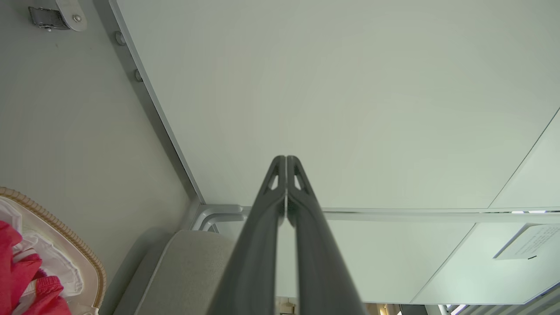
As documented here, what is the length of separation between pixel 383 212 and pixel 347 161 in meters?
0.30

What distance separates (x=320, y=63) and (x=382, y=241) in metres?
0.81

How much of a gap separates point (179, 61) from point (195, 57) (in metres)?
0.05

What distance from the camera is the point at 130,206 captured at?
613mm

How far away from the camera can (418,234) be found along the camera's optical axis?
2.844ft

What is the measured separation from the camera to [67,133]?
443 mm

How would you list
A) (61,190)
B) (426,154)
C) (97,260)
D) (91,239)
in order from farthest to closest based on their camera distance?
(426,154) > (91,239) > (61,190) > (97,260)

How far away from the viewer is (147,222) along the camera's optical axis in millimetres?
680

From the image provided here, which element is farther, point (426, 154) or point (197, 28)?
point (426, 154)

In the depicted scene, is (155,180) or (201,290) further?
(155,180)

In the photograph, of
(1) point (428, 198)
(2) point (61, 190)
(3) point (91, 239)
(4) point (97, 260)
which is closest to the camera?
(4) point (97, 260)

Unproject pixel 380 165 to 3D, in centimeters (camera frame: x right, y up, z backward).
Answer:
(32.8, -5.0, -69.1)

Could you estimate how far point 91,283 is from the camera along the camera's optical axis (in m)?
0.36

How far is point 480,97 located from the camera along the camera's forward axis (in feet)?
1.70

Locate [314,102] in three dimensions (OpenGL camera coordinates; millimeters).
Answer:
(96, 131, -588)

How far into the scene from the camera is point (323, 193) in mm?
803

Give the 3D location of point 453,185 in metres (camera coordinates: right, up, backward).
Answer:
(0.594, -0.123, -0.709)

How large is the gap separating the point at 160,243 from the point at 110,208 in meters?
0.21

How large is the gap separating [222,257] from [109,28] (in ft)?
2.30

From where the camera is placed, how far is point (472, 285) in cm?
110.2

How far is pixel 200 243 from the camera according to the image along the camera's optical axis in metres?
0.64

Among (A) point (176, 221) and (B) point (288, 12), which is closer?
(B) point (288, 12)

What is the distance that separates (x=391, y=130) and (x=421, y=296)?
4.071 ft
